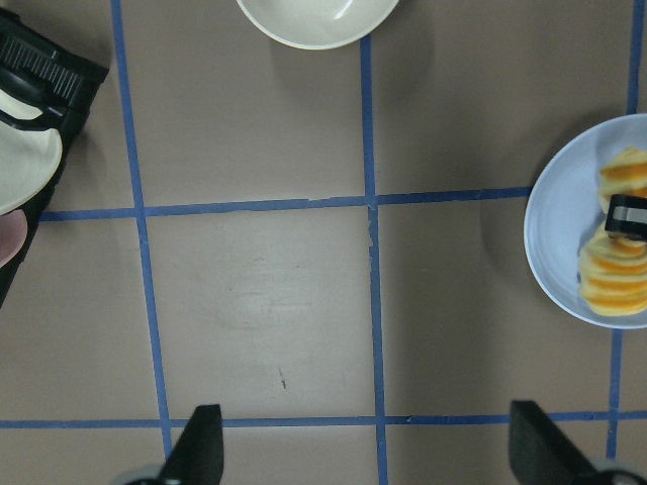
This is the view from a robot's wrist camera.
Input: Relative to the hand, does the plate at x=562, y=219 fall on the left or right? Tell me briefly.
Output: My answer: right.
Input: What is the projected distance from the fingertips to the plate at x=562, y=219 along the approach direction? Tell me briefly.
Output: The plate at x=562, y=219: 30.2 centimeters.
Input: Where is the plate at x=562, y=219 vertically relative to where my hand is pointing, in the wrist camera image? Answer in a sentence.
Output: Jog 4.8 centimeters up.
